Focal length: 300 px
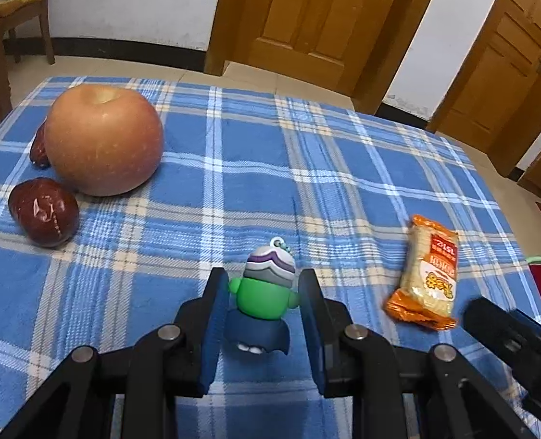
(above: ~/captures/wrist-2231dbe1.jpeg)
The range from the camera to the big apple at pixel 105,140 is 13.4 centimeters.
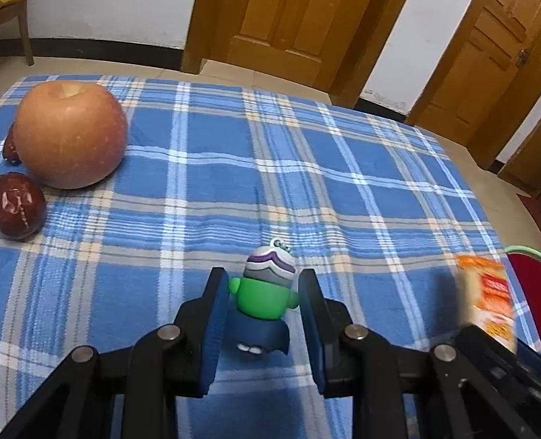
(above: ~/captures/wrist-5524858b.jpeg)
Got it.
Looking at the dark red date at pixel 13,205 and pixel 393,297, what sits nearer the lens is the dark red date at pixel 13,205.
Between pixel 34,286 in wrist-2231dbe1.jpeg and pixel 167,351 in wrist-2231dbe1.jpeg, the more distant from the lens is pixel 34,286 in wrist-2231dbe1.jpeg.
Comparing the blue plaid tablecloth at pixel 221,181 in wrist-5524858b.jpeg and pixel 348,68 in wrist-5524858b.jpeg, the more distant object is pixel 348,68 in wrist-5524858b.jpeg.
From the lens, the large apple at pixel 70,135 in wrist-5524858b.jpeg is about 12.8 centimeters away.
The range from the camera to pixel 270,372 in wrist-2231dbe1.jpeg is 13.2 centimeters.
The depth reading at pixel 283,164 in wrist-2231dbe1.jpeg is 22.6 centimeters.
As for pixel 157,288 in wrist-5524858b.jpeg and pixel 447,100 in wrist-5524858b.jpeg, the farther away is pixel 447,100 in wrist-5524858b.jpeg.
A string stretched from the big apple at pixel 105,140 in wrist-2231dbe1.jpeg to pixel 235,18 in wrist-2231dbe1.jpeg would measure 158.3 centimeters.
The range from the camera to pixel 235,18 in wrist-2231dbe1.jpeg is 132.2 centimeters.
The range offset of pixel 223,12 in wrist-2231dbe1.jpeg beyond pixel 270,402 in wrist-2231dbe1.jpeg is 105.3 centimeters.
